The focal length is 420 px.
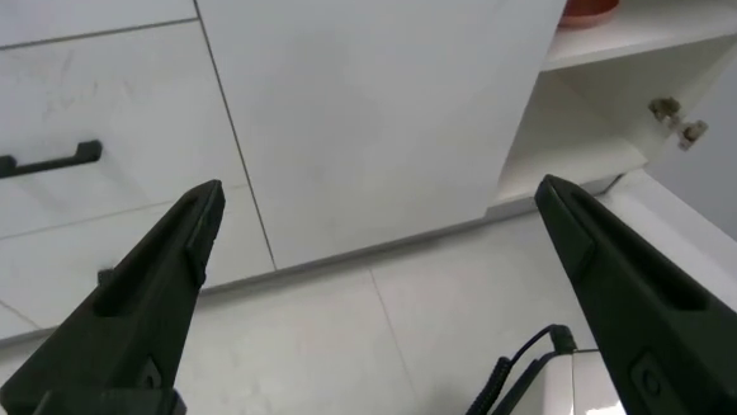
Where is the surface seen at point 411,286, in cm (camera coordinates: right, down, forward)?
(8.1, 14.8, 77.5)

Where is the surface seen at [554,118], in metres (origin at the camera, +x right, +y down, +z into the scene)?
(0.401, -0.191, 0.907)

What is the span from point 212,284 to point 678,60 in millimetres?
867

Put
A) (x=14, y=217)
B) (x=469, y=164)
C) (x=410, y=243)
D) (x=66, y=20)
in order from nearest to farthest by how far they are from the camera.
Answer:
1. (x=66, y=20)
2. (x=14, y=217)
3. (x=469, y=164)
4. (x=410, y=243)

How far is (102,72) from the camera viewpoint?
0.355 meters

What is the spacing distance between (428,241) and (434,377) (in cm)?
26.8

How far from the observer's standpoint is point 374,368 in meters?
0.675

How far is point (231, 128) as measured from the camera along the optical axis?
17.25 inches

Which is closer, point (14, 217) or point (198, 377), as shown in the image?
point (14, 217)

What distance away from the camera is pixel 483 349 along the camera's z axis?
27.71 inches

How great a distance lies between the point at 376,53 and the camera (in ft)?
1.409

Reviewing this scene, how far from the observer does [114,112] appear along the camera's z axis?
383mm

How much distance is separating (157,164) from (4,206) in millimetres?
163

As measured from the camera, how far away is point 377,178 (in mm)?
577

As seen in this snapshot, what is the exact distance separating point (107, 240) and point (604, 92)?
0.950m

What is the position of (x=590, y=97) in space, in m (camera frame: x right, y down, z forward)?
(0.489, -0.243, 0.931)

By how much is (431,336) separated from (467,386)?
9.6 cm

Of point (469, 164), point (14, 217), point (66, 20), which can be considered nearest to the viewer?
point (66, 20)

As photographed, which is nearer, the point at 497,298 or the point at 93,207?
the point at 93,207

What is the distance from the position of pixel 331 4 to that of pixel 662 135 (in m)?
0.715

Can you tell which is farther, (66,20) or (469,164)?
(469,164)

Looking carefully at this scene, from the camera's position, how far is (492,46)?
477 mm

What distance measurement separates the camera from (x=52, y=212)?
0.443m
